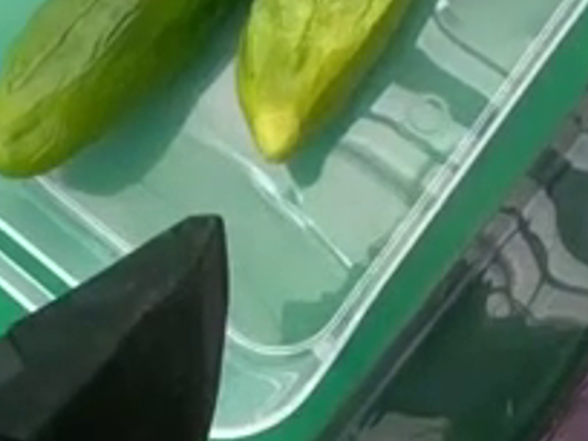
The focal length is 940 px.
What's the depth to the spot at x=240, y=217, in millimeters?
Maybe 289 mm.
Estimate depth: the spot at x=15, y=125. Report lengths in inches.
Around 10.0 in.
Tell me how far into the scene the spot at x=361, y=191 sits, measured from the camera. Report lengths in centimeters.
It's 28.4 cm away.
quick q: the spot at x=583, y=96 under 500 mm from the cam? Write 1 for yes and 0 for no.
1
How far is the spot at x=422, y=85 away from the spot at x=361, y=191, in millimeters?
Approximately 38 mm.
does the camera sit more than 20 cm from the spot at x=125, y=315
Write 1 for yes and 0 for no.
0
